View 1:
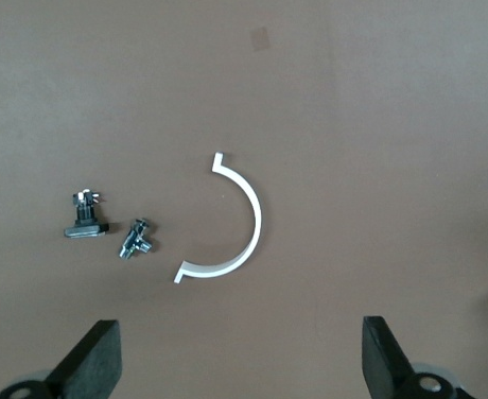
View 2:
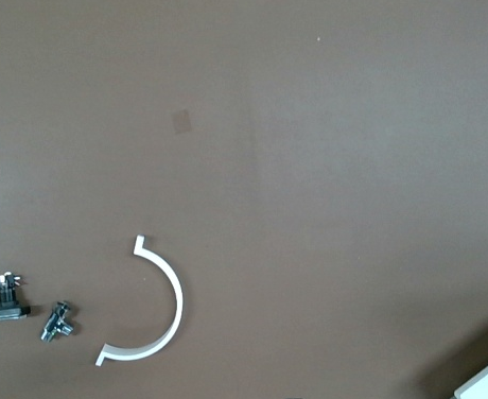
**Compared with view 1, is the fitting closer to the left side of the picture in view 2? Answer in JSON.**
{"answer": "yes"}

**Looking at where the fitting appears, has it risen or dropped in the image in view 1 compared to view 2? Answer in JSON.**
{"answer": "risen"}

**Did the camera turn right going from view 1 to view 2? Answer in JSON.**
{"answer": "yes"}

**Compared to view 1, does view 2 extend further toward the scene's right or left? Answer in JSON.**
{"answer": "right"}

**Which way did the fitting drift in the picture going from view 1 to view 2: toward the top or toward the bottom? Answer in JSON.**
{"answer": "toward the bottom"}

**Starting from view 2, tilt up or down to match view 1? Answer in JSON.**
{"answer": "down"}

